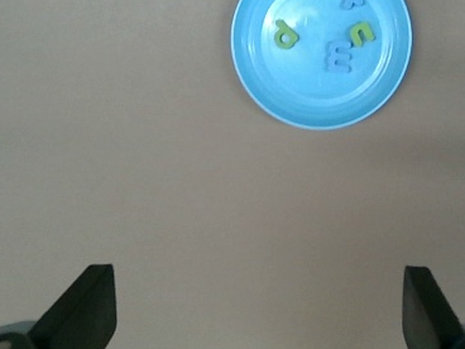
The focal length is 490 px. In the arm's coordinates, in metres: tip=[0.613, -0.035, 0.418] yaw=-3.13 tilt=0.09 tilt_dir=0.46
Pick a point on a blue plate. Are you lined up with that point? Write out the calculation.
Blue plate: at (320, 22)
Going straight down, the gripper lands at: (307, 119)
Offset right in the image ~ 0.015 m
Offset up in the image ~ 0.110 m
Image right, in the arm's axes = (cos(yaw), sin(yaw)) = (cos(-3.13), sin(-3.13)) = (-1.000, -0.012)
Image up, in the arm's axes = (-sin(yaw), cos(yaw)) = (0.012, -1.000)
Move = offset right * image right + offset up * image up = 0.015 * (-1.000, -0.012) + 0.110 * (0.012, -1.000) = (-0.014, -0.110) m
Target = tip + move = (0.613, -0.035) + (-0.014, -0.110) = (0.599, -0.145) m
Distance to move = sqrt((-0.014)**2 + (-0.110)**2) = 0.111 m
Lined up (within 0.02 m)? 0.111 >= 0.02, so no
